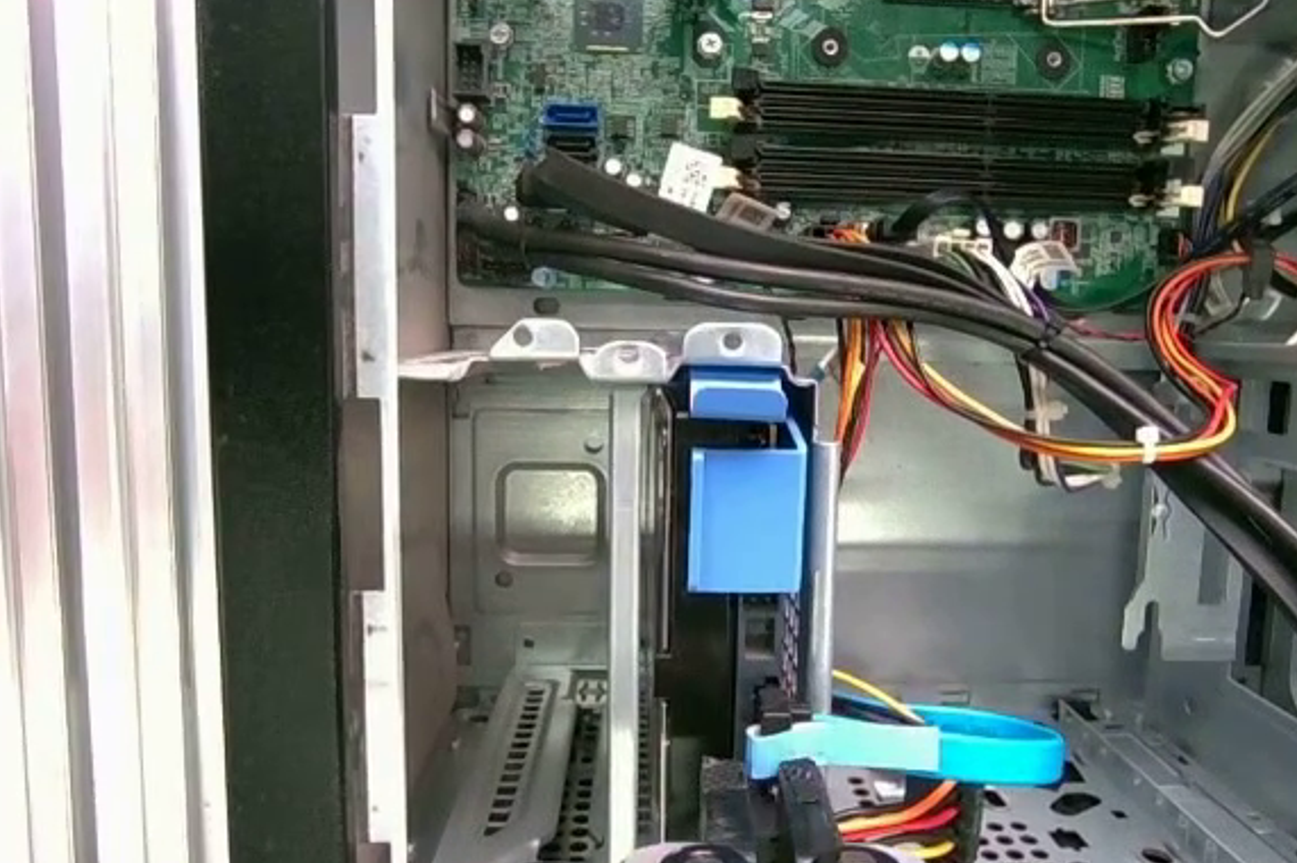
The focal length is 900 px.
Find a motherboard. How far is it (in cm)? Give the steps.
Position in the image: (834, 39)
Edges: (453, 2), (1190, 112)
Span in the image = sqrt((1190 - 453)^2 + (112 - 2)^2) = 745 px
Actual span: about 23.8 cm
Distance from the camera = focal length * actual span / span in the image = 900 * 23.8 / 745 = 28.8 cm
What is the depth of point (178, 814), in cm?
32.2
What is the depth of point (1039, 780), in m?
0.17
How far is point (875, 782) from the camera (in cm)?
28.3
